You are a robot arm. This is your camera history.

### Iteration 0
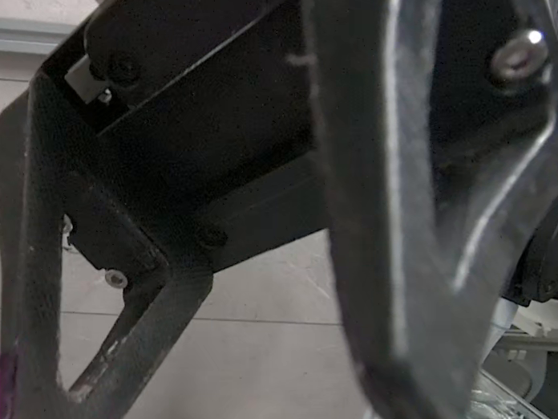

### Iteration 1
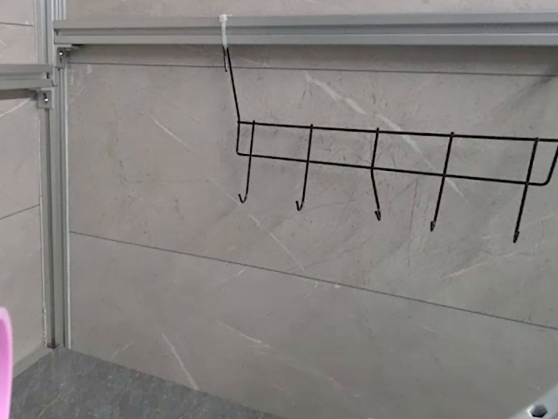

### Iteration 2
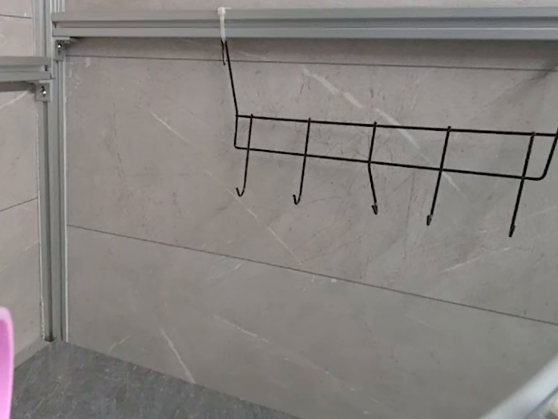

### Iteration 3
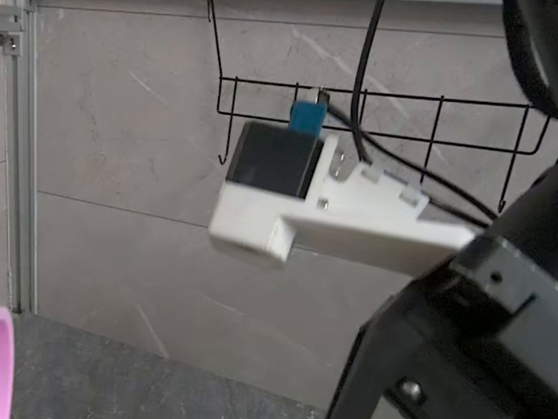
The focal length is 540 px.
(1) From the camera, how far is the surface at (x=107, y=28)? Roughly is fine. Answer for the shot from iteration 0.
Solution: The estimated depth of the surface at (x=107, y=28) from the camera is 11 cm.
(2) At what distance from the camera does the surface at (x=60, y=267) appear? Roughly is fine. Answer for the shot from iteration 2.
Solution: The surface at (x=60, y=267) lies at roughly 87 cm from the camera.
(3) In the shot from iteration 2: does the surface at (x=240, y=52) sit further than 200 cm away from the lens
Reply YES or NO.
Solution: NO
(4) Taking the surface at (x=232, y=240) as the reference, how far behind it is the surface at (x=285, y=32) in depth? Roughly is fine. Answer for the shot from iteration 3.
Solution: From the viewpoint, the surface at (x=285, y=32) is farther than the surface at (x=232, y=240) by approximately 49 cm.
